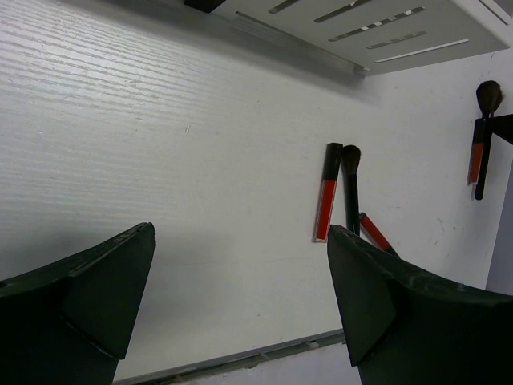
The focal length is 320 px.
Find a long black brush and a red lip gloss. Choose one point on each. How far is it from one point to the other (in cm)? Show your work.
Long black brush: at (351, 154), depth ≈ 33.5 cm
Red lip gloss: at (333, 151), depth ≈ 32.0 cm
Difference in the image plane ≈ 2.3 cm
Depth difference = 33.5 − 32.0 = 1.5 cm
Straight-line distance = √(difference in the image plane² + depth difference²) = √(2.3² + 1.5²) = 2.7 cm
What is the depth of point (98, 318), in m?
0.098
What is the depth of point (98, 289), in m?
0.098
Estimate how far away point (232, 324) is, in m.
0.296
